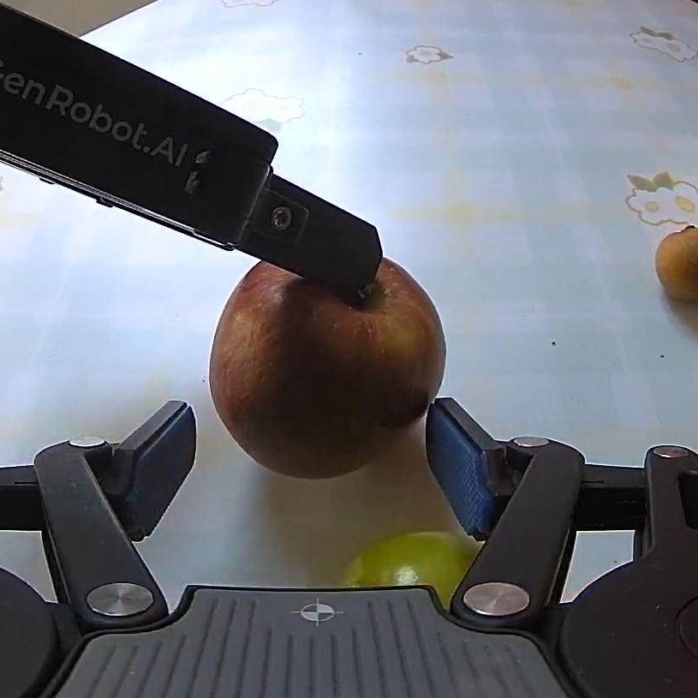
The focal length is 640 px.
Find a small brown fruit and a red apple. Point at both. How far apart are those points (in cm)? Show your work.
Small brown fruit: at (689, 260), depth ≈ 20.5 cm
Red apple: at (318, 376), depth ≈ 12.7 cm
Difference in the image plane ≈ 13.9 cm
Depth difference = 20.5 − 12.7 = 7.8 cm
Total distance = √(difference in the image plane² + depth difference²) = √(13.9² + 7.8²) = 15.9 cm
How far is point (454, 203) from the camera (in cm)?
26.4
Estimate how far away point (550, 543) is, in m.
0.067
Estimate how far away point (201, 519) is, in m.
0.180
